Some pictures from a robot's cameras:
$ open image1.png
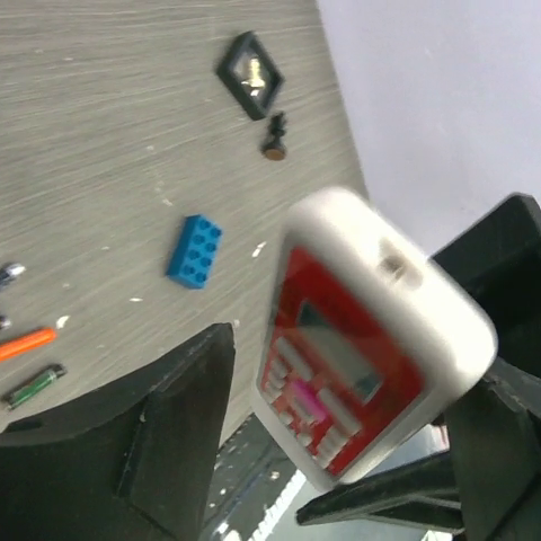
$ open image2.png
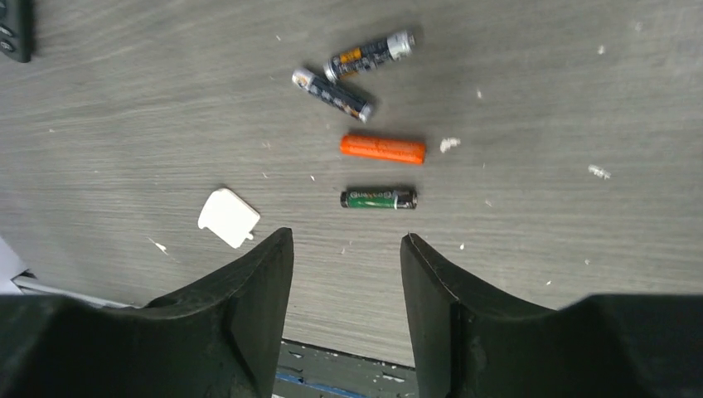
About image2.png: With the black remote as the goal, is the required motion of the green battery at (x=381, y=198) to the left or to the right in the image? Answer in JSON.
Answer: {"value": "left"}
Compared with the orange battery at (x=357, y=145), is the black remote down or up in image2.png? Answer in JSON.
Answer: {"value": "up"}
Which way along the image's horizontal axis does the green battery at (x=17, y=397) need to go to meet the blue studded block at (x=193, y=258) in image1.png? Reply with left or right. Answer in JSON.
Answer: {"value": "right"}
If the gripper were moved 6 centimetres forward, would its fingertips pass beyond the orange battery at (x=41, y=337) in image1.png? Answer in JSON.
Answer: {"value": false}
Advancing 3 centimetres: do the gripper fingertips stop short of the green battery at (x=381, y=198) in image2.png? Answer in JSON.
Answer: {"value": true}
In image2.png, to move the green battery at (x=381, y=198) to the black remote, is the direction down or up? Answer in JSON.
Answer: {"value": "up"}
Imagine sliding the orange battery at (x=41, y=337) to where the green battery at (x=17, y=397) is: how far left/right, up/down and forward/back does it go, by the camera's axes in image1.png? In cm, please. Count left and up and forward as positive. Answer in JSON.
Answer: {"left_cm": 0.7, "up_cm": -3.9, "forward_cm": -1.5}
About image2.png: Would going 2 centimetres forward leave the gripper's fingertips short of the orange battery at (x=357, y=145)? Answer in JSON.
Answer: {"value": true}
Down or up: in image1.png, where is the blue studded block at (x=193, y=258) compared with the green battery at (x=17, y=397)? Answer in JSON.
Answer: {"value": "up"}
